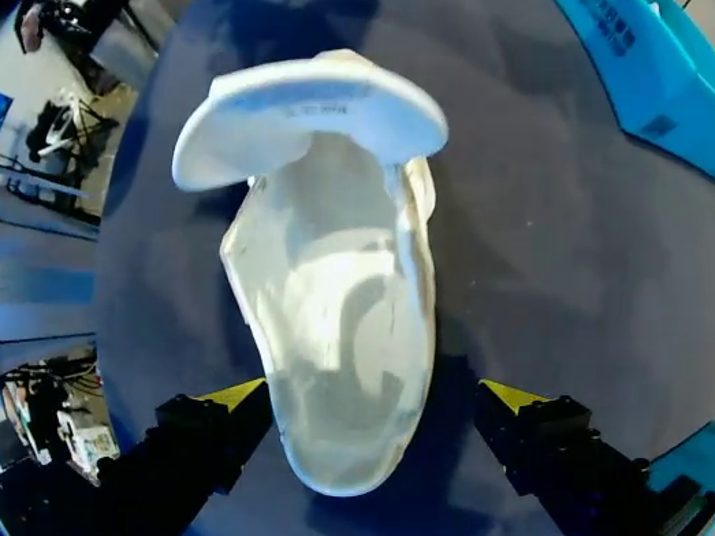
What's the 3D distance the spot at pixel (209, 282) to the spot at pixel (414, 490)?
26.0 cm
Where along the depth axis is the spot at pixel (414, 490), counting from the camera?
19.4 cm
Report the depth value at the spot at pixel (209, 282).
23.3 cm
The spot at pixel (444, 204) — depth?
21.3 cm
